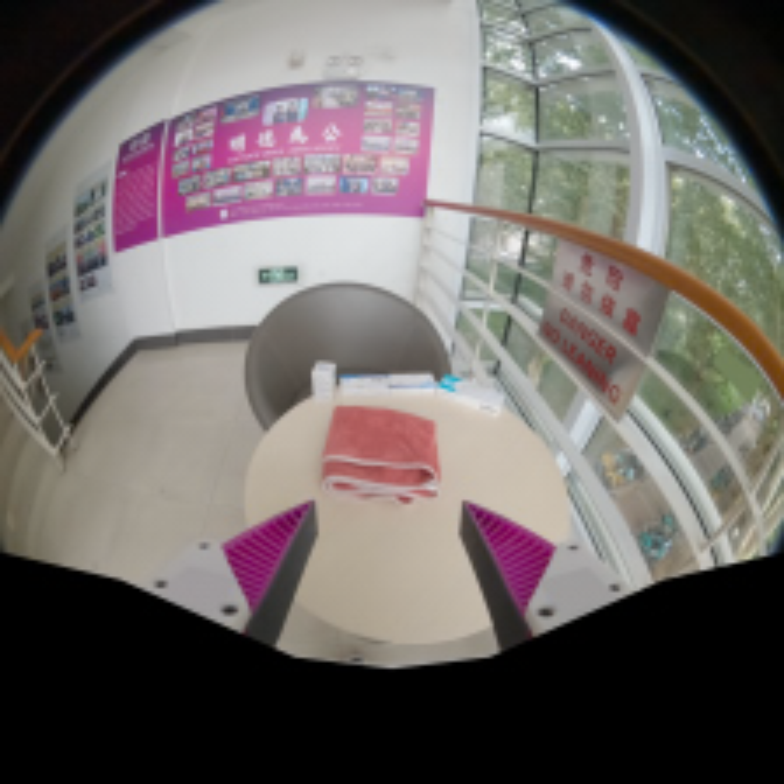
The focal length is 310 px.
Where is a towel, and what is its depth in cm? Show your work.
Pixel: (369, 453)
Edges: (327, 449), (435, 459)
Size in the image = sqrt((435 - 327)**2 + (459 - 449)**2) = 108 px
Actual size ~ 17.9 cm
Depth = focal length * actual size / size in the image = 310 * 17.9 / 108 = 51.4 cm
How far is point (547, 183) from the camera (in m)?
1.918
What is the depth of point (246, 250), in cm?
202.7
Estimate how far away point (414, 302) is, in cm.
248.1
